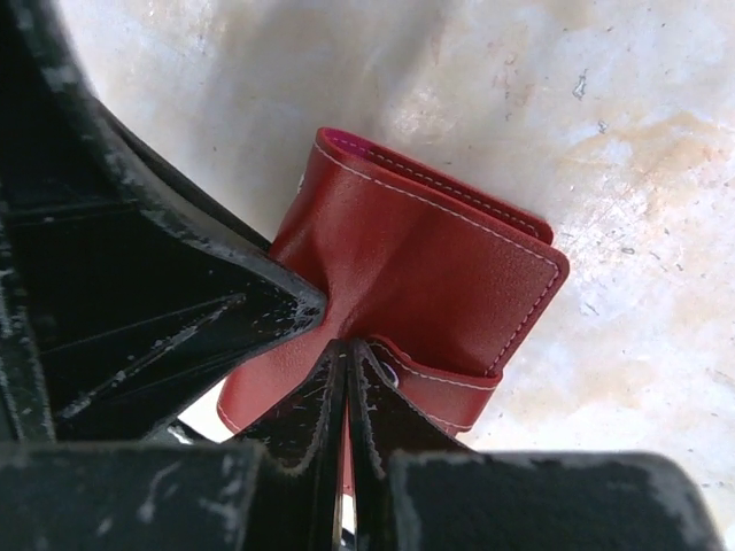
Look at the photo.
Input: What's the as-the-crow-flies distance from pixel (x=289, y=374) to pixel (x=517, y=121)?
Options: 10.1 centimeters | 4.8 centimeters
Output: 10.1 centimeters
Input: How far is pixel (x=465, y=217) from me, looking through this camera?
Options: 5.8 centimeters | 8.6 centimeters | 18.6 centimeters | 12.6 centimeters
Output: 12.6 centimeters
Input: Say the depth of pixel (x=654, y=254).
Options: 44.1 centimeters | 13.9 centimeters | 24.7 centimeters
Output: 13.9 centimeters
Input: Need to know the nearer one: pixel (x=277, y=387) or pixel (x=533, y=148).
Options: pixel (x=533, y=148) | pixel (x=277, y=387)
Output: pixel (x=533, y=148)
